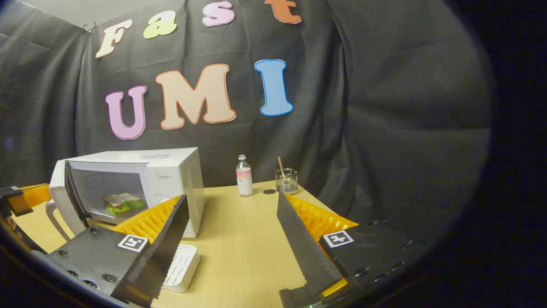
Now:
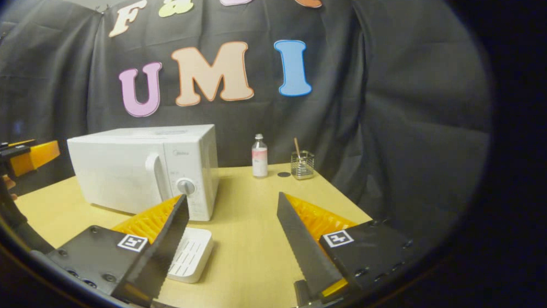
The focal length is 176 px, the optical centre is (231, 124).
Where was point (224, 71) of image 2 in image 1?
[207, 94]
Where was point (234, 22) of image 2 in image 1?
[215, 43]
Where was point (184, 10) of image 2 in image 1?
[168, 32]
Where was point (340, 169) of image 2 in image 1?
[326, 182]
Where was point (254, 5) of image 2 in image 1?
[235, 25]
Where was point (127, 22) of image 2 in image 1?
[113, 42]
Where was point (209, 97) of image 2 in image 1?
[193, 120]
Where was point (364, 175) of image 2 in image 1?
[352, 185]
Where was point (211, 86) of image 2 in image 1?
[194, 109]
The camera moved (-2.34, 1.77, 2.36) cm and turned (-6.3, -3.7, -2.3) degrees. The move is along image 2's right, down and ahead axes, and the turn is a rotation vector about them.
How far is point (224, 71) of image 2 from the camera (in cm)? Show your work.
In image 1: (207, 94)
Lens distortion: too large to triangulate
Estimated depth ≈ 76.0 cm
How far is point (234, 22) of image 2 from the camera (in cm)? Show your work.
In image 1: (215, 43)
Lens distortion: too large to triangulate
Estimated depth ≈ 74.0 cm
